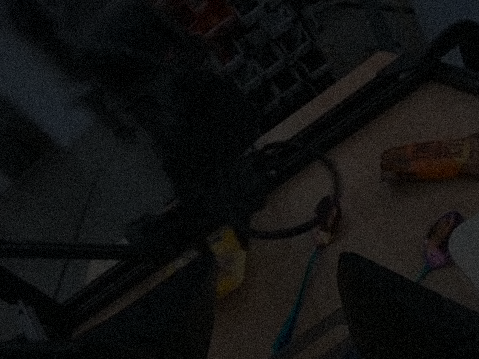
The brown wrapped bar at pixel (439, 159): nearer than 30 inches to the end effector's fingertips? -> Yes
